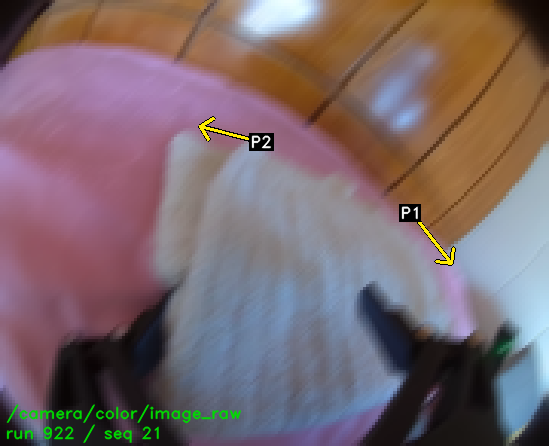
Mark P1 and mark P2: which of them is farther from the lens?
Mark P1.

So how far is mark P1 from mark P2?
115.9 cm.

